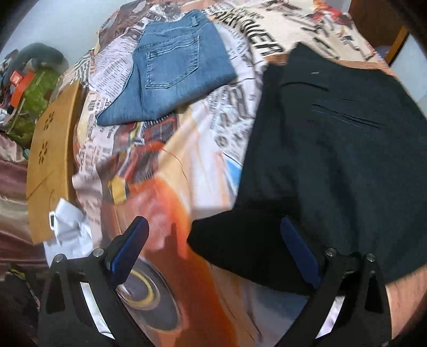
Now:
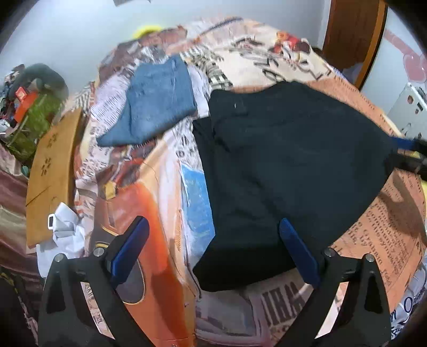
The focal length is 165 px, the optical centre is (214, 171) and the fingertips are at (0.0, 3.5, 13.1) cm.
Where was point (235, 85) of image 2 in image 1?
[285, 49]
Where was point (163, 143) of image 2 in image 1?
[190, 121]
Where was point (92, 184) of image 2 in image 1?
[93, 181]
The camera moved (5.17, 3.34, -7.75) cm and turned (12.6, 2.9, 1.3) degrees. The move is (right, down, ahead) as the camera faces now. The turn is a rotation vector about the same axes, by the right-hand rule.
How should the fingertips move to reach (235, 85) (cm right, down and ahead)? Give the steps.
Match in image 1: (285, 49)
Lens distortion: too large to triangulate
Depth by eye ≈ 29.2 cm
Right of the camera ≈ 4.1 cm
Down from the camera ≈ -17.2 cm
Offset = (right, down, depth) - fingertips = (4.1, -17.2, 29.2) - (0.0, 3.5, 13.1) = (4.1, -20.7, 16.1) cm
Between the fingers? no
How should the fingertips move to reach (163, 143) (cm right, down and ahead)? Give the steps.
Match in image 1: (190, 121)
Lens distortion: too large to triangulate
Depth by eye ≈ 28.3 cm
Right of the camera ≈ -9.1 cm
Down from the camera ≈ -5.2 cm
Offset = (right, down, depth) - fingertips = (-9.1, -5.2, 28.3) - (0.0, 3.5, 13.1) = (-9.1, -8.7, 15.2) cm
Between the fingers? no
